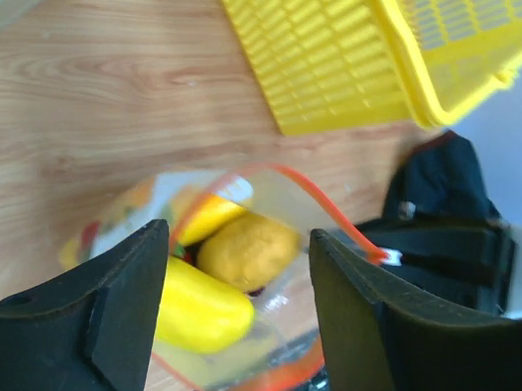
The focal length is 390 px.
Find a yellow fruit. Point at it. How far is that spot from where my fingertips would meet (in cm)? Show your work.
Where the fingertips would meet: at (237, 234), depth: about 14.9 cm
Yellow fruit: at (205, 316), depth: about 27.2 cm
Ahead = object depth - fingertip depth = 27.2 - 14.9 = 12.3 cm
Right of the fingertips: about -2.3 cm
Down from the fingertips: about 7.3 cm
Distance = sqrt(ahead^2 + right^2 + down^2) = sqrt(12.3^2 + (-2.3)^2 + 7.3^2) = 14.5 cm
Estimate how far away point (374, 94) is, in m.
0.372
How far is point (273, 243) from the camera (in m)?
0.296
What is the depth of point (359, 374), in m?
0.087
